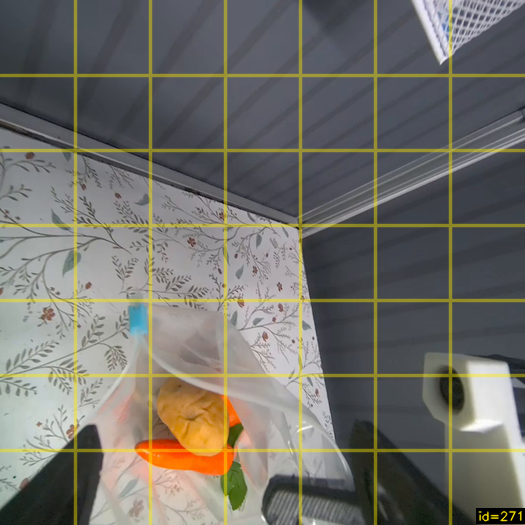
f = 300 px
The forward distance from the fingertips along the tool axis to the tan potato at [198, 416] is 15.4 centimeters.
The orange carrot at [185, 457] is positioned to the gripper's left.
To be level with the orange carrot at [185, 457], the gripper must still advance 14.2 centimeters.
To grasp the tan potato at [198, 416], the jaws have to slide left.
